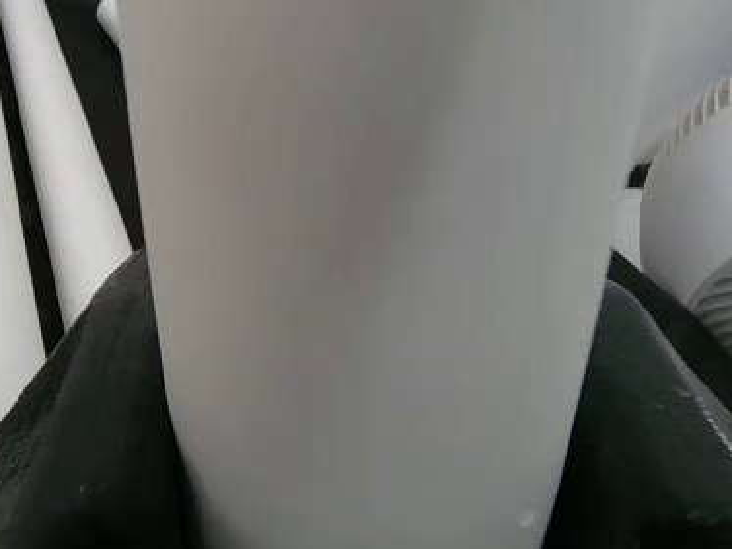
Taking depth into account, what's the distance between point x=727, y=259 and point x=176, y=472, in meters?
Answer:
0.486 m.
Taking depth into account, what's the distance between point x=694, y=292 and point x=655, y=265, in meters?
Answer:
0.039 m.
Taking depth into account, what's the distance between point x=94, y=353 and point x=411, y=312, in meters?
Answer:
0.027 m.
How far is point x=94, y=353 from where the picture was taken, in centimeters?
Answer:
6.3 cm.
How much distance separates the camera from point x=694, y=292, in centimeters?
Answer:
51.4 cm.
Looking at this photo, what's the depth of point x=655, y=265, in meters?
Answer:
0.547 m.
